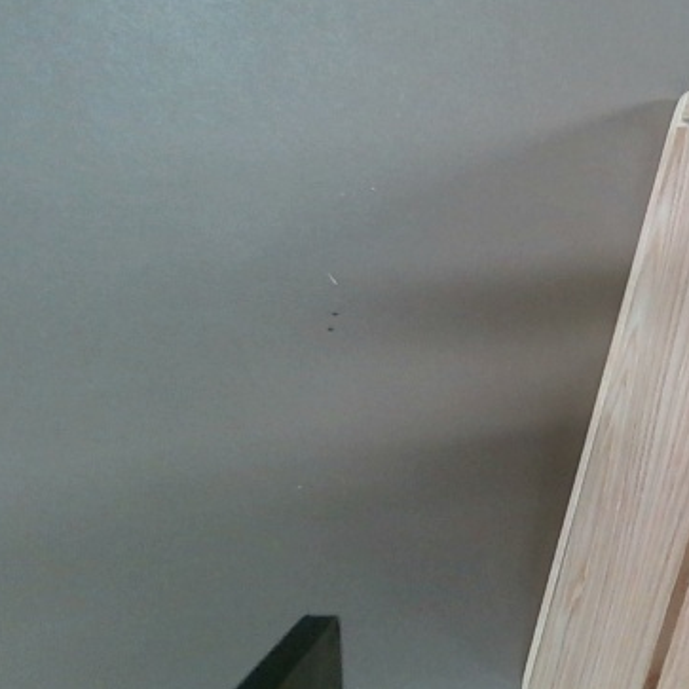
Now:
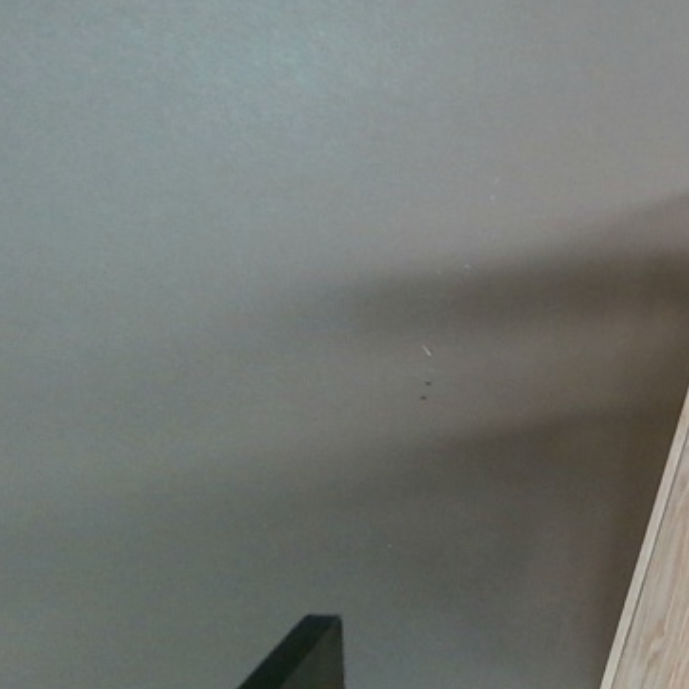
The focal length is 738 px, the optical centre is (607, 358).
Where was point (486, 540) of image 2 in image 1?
[404, 483]
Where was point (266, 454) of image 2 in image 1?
[161, 388]
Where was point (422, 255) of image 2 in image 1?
[322, 176]
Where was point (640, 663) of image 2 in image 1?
[565, 612]
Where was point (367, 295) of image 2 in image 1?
[264, 218]
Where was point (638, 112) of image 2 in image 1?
[553, 26]
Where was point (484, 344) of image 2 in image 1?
[394, 273]
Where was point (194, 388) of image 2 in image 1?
[79, 315]
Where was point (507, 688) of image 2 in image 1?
[432, 641]
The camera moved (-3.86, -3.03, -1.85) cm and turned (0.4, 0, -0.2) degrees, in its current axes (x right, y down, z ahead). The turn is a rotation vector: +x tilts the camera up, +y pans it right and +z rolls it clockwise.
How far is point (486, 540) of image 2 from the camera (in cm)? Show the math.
Same point in image 1: (404, 483)
Lens distortion: small
Corrected for the turn = (404, 483) rotated by (-0.4, 0, 0.2) degrees = (403, 488)
Disparity in x = 403 − 486 = -83 px
Pixels from centre = 403 − 607 = -204 px
Depth = (focal length × move right − pixels from centre × move ahead) / disparity = (738 × (-3.86) − (-204) × (-1.85)) / (-83) = (-2848.68 − 377.4) / (-83) = -3226.08 / (-83) = 38.9 cm
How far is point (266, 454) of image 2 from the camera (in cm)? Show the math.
Same point in image 1: (161, 388)
Lens distortion: small
Corrected for the turn = (161, 388) rotated by (-0.4, 0, 0.2) degrees = (161, 392)
Disparity in x = 161 − 266 = -105 px
Pixels from centre = 161 − 607 = -446 px
Depth = (focal length × move right − pixels from centre × move ahead) / disparity = (738 × (-3.86) − (-446) × (-1.85)) / (-105) = (-2848.68 − 825.1) / (-105) = -3673.78 / (-105) = 35.0 cm
